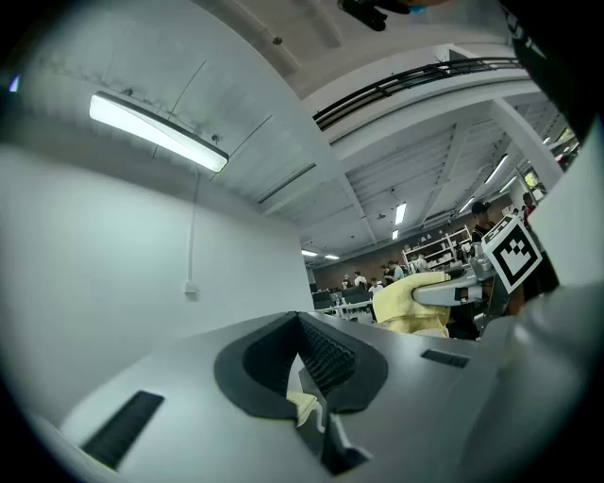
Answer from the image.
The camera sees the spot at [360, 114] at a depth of 1.2 metres.
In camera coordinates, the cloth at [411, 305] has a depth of 0.2 metres.
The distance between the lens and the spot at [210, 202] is 1.4 metres.
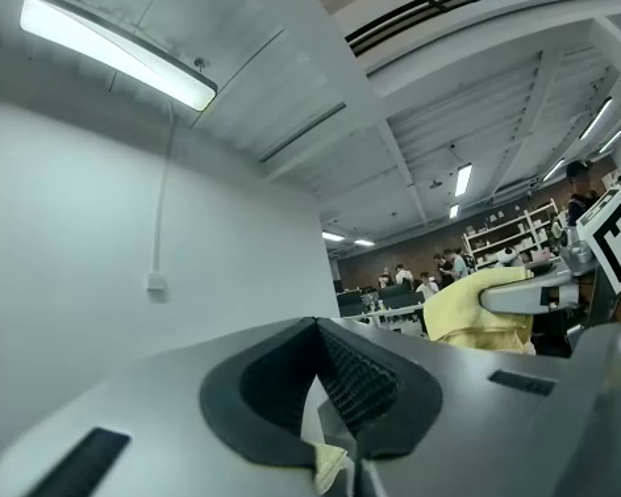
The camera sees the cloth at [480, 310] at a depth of 0.2 metres.
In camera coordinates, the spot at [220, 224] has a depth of 1.4 metres.
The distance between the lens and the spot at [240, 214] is 1.6 metres.
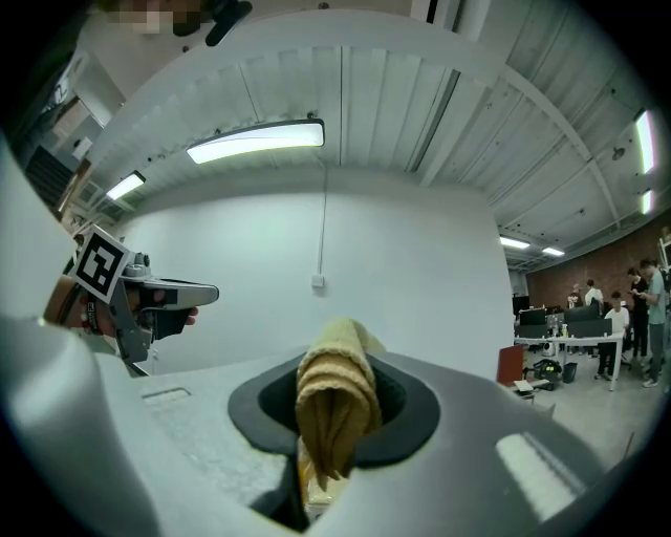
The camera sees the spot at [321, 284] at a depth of 1.1 metres.
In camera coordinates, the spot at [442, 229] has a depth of 1.3 metres.
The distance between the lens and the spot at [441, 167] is 1.3 metres.
